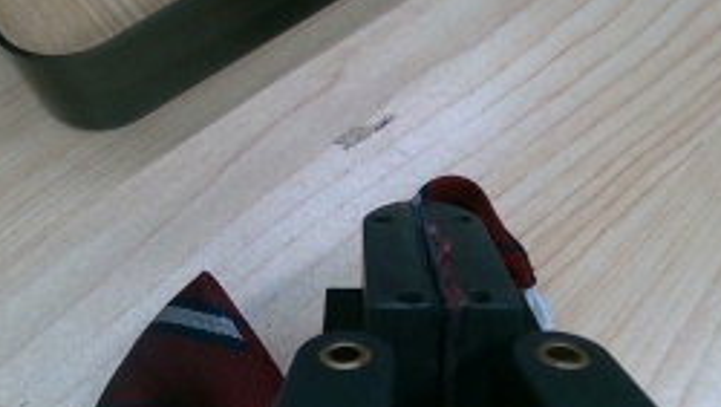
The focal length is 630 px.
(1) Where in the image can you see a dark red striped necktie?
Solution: x=177, y=379
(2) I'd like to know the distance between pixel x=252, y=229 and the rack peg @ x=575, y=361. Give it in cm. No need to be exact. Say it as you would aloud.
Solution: Rack peg not found.
